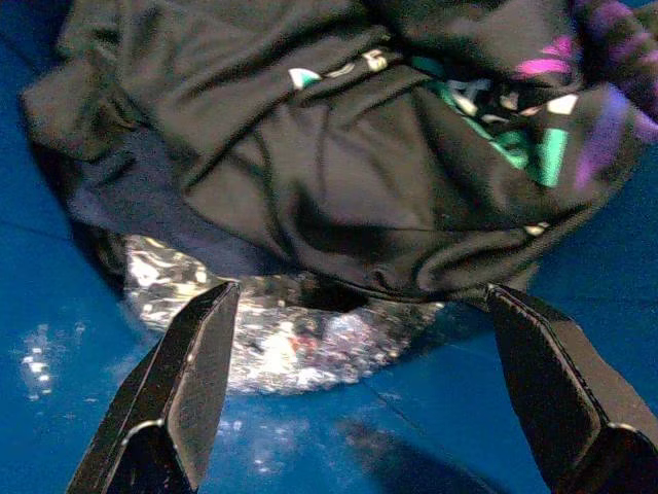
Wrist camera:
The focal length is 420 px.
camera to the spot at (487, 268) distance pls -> Roughly 20.1 cm from the viewpoint.
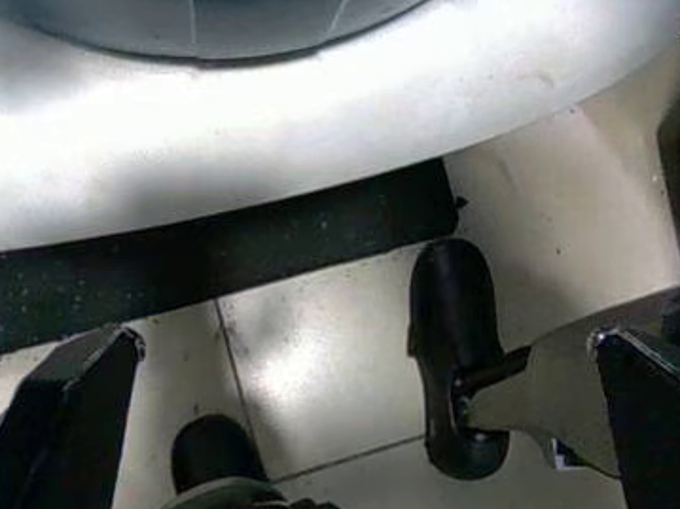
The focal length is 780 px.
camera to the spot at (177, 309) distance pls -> Roughly 63.3 cm from the viewpoint.
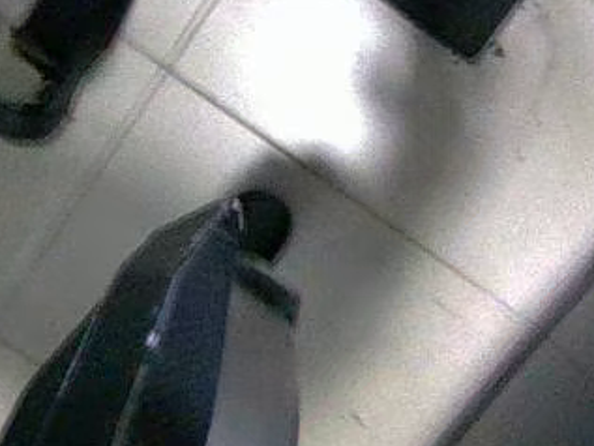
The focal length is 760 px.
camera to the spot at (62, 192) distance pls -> Roughly 68.6 cm from the viewpoint.
